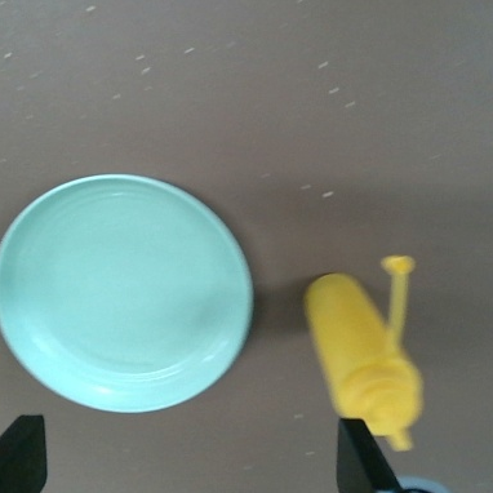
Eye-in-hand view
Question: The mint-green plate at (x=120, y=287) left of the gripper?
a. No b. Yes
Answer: b.

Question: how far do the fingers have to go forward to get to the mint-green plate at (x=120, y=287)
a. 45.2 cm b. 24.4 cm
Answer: b.

